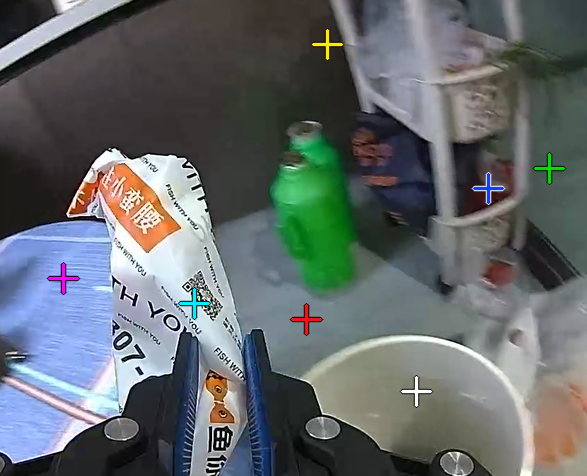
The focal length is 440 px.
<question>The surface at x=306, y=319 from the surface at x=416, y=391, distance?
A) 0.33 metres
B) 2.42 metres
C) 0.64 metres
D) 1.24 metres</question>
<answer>C</answer>
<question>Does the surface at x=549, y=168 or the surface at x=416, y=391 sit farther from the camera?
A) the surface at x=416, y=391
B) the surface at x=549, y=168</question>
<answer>B</answer>
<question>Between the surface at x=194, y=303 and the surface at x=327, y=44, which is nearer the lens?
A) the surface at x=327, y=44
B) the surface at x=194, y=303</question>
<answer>B</answer>
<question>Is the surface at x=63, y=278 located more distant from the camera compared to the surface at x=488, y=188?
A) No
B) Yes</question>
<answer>A</answer>
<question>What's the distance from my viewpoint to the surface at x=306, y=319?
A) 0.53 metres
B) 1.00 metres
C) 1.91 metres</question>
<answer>B</answer>
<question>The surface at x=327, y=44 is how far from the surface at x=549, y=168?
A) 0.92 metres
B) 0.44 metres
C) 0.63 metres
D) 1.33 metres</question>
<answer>C</answer>
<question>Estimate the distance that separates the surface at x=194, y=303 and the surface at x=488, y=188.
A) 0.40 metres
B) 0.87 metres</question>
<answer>B</answer>
